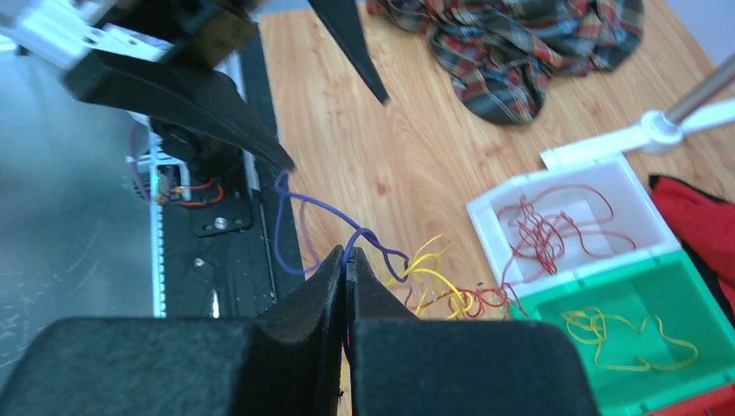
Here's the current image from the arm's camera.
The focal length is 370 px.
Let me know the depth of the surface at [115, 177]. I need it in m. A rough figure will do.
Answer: 0.47 meters
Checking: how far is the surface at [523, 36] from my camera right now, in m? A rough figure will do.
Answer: 0.51 meters
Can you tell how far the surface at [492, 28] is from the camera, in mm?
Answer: 509 millimeters
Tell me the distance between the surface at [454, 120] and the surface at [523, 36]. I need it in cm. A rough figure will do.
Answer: 14 centimeters
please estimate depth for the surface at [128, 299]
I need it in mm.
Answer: 408 millimeters
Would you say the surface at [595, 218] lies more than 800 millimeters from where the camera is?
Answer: no
